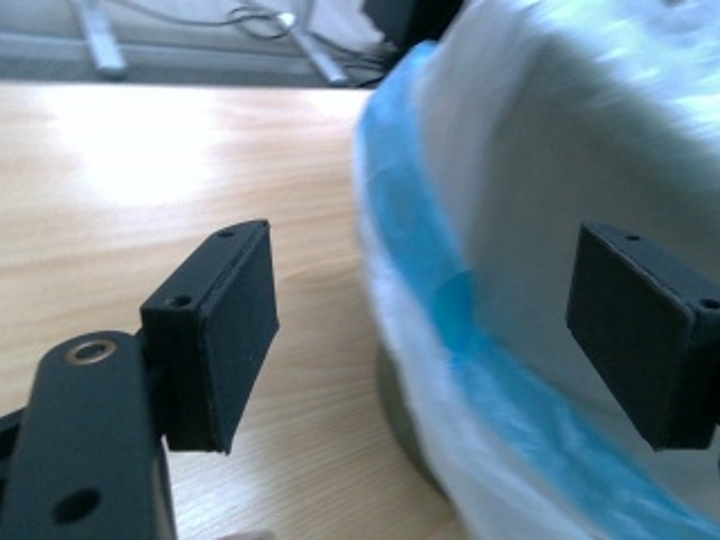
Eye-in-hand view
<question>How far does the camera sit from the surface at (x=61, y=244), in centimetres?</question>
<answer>Somewhere near 27.0 centimetres.</answer>
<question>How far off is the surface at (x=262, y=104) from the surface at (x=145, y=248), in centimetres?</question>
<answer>My estimate is 19.4 centimetres.</answer>
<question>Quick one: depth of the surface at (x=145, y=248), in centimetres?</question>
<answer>The camera is 28.3 centimetres from the surface at (x=145, y=248).</answer>
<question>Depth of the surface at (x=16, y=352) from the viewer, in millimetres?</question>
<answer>225 millimetres or so.</answer>
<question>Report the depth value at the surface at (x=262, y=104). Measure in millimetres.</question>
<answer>Somewhere near 423 millimetres.</answer>
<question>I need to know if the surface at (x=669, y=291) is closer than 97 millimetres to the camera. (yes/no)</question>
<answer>Yes</answer>
